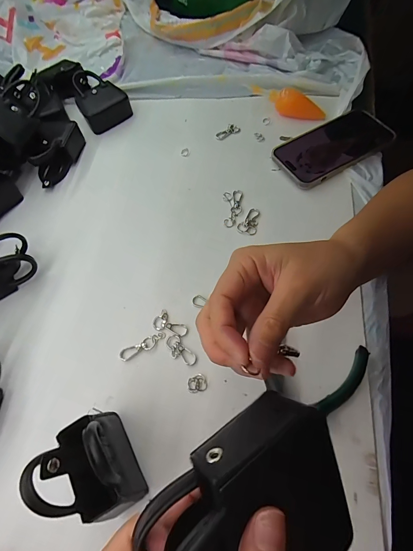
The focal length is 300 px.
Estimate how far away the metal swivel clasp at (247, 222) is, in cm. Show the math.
Edge pixels: (254, 208), (248, 235)
Actual size across the line of sight ≈ 3.5 cm
Apparent size = √((254 − 248)² + (235 − 208)²) = 28 px
Depth = focal length × actual size ÷ apparent size = 300 × 3.5 ÷ 28 = 37.5 cm
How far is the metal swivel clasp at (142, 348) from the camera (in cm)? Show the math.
Edge pixels: (119, 358), (165, 335)
Actual size across the line of sight ≈ 5.5 cm
Apparent size = √((165 − 119)² + (358 − 335)²) = 51 px
Depth = focal length × actual size ÷ apparent size = 300 × 5.5 ÷ 51 = 32.4 cm
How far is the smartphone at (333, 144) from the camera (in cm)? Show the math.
Edge pixels: (285, 172), (382, 123)
Actual size across the line of sight ≈ 15.0 cm
Apparent size = √((382 − 285)² + (172 − 123)²) = 109 px
Depth = focal length × actual size ÷ apparent size = 300 × 15.0 ÷ 109 = 41.3 cm
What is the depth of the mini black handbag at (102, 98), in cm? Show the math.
Edge pixels: (81, 69), (116, 126)
Actual size across the line of sight ≈ 11.2 cm
Apparent size = √((116 − 81)² + (126 − 69)²) = 67 px
Depth = focal length × actual size ÷ apparent size = 300 × 11.2 ÷ 67 = 50.1 cm
